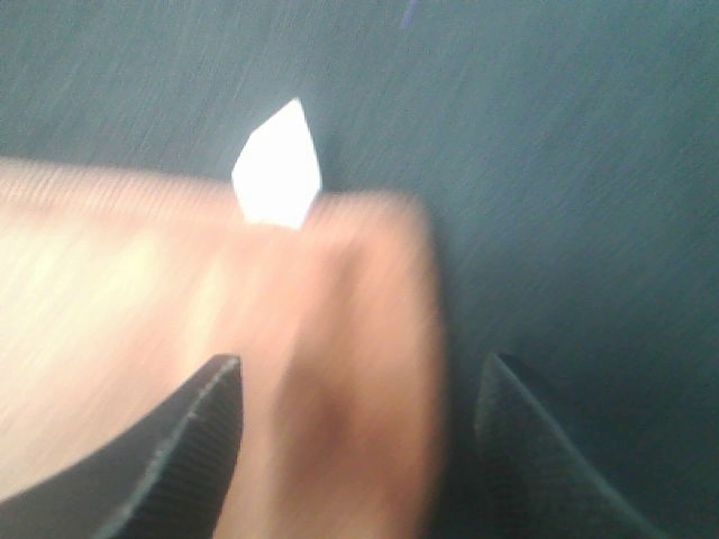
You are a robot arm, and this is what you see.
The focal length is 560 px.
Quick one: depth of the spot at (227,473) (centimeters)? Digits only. 10.8
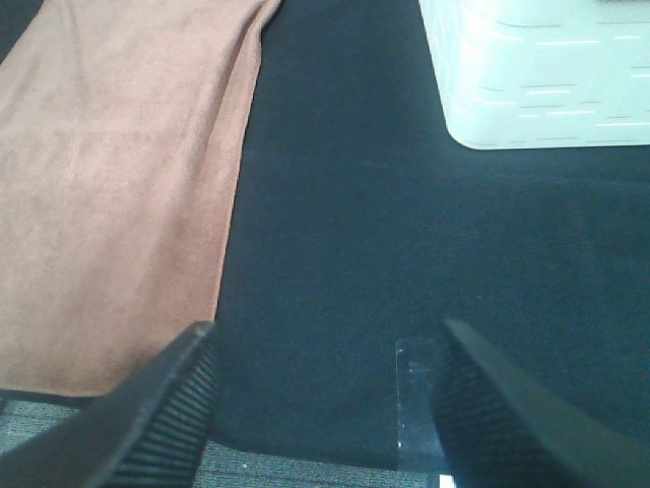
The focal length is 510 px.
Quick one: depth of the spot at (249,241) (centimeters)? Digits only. 40.3
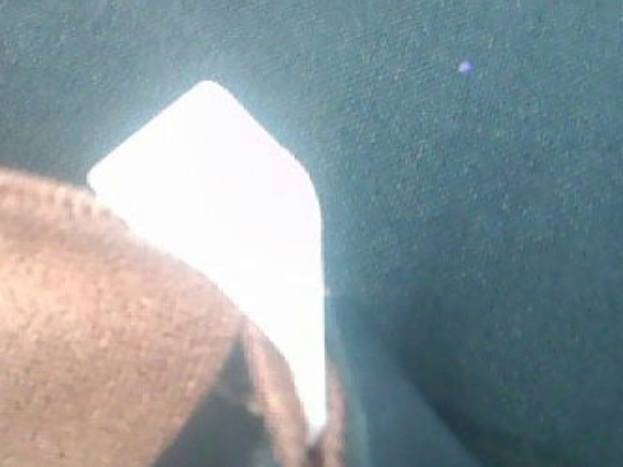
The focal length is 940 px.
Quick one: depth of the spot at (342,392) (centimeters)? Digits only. 9.6
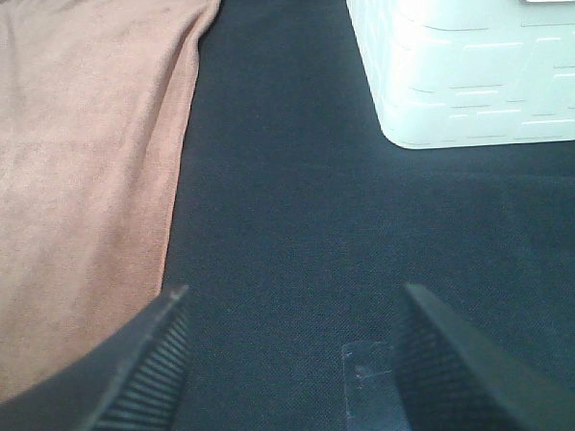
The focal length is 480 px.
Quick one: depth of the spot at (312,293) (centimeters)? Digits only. 35.8
